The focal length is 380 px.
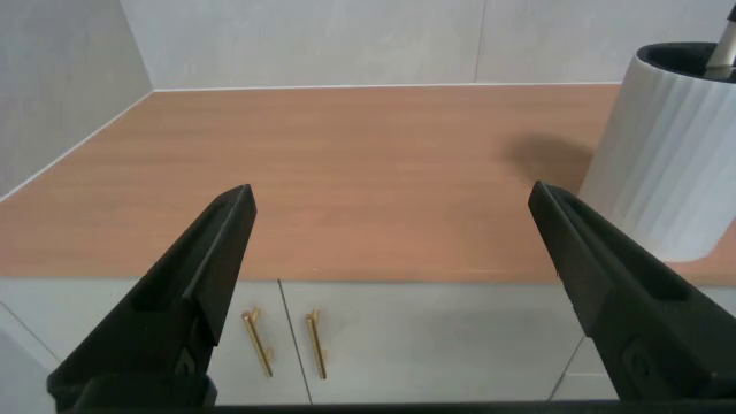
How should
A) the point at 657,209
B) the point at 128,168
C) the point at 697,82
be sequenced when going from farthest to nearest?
the point at 128,168, the point at 657,209, the point at 697,82

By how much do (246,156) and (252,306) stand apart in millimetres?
273

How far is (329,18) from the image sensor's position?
2.627 feet

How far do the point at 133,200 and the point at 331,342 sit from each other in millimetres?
353

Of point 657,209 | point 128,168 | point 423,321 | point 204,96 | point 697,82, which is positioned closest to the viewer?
point 697,82

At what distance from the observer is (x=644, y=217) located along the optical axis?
1.268 ft

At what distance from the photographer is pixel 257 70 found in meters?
0.880

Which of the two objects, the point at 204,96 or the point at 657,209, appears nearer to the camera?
the point at 657,209

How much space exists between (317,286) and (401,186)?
195mm

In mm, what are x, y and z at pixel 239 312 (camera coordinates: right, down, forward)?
(-161, 130, 473)

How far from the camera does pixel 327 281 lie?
421 mm

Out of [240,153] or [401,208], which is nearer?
[401,208]

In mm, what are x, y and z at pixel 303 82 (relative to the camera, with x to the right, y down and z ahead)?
(-152, -309, 895)

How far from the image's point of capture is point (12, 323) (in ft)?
1.708

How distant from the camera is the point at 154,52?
0.860m

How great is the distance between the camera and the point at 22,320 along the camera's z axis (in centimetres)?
51.2

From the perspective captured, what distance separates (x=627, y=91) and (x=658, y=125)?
0.053 m

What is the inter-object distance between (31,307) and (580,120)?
0.934 metres

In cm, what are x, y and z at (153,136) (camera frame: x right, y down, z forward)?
(-40.8, -14.2, 70.7)

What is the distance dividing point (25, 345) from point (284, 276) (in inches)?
18.89

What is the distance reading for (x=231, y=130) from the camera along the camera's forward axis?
0.718 metres

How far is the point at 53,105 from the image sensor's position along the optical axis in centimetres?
64.0

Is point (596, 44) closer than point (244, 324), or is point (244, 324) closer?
point (244, 324)
